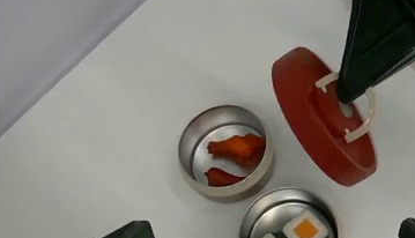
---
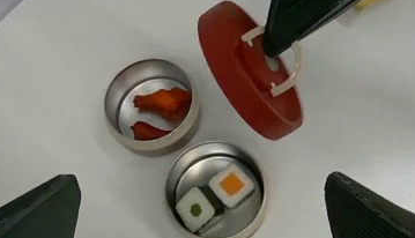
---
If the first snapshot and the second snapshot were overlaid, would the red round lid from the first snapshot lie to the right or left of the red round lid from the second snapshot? right
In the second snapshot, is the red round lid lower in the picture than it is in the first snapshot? no
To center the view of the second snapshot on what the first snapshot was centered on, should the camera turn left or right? left
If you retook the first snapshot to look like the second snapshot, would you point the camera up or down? down
